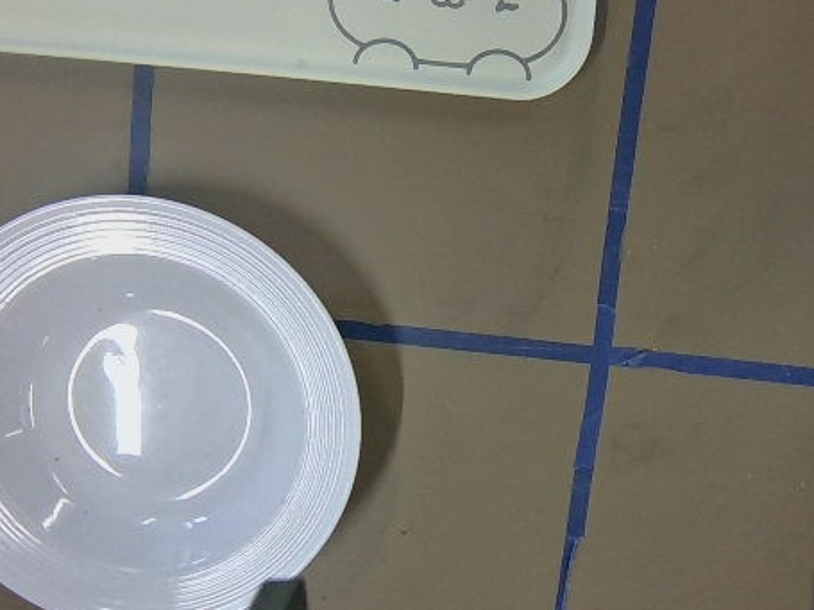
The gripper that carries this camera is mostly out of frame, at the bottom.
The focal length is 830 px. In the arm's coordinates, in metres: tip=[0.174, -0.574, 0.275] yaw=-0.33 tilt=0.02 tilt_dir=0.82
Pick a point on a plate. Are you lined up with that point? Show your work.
Plate: at (138, 399)
Going straight down, the gripper lands at: (514, 353)
Error right in the image ≈ -0.196 m
Error up in the image ≈ -0.018 m
Image right, in the arm's axes = (cos(yaw), sin(yaw)) = (cos(-0.33), sin(-0.33)) = (0.946, -0.324)
Image up, in the arm's axes = (-sin(yaw), cos(yaw)) = (0.324, 0.946)
Move = error right · image right + error up · image up = -0.196 · (0.946, -0.324) + (-0.018) · (0.324, 0.946) = (-0.191, 0.046) m
Goal = tip + move = (0.174, -0.574) + (-0.191, 0.046) = (-0.017, -0.528) m
Distance to move = √((-0.191)² + 0.046²) = 0.196 m
Lined up (within 0.02 m)? 0.196 ≥ 0.02, so no
